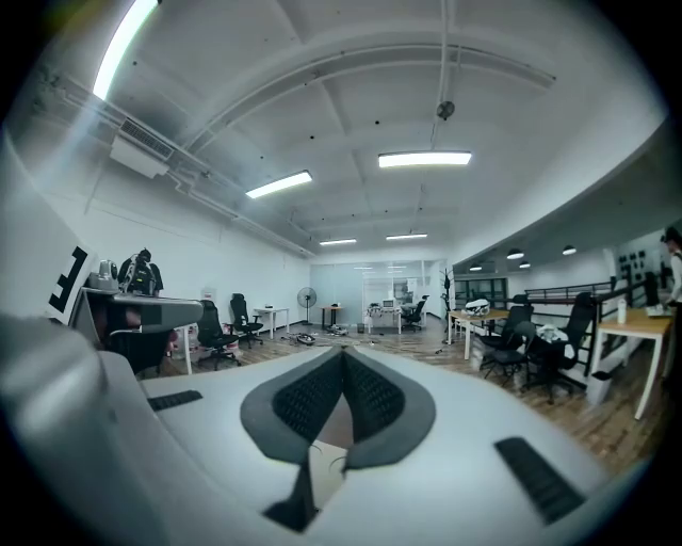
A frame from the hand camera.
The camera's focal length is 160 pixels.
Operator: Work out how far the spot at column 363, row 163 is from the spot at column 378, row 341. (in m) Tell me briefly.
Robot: Roughly 3.9 m.
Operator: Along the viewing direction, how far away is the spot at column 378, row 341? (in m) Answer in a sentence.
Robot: It's 3.6 m away.
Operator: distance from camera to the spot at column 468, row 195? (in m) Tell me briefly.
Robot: Estimated at 3.2 m.
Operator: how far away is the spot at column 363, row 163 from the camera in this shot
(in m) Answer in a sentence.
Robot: The camera is 2.7 m from the spot at column 363, row 163.
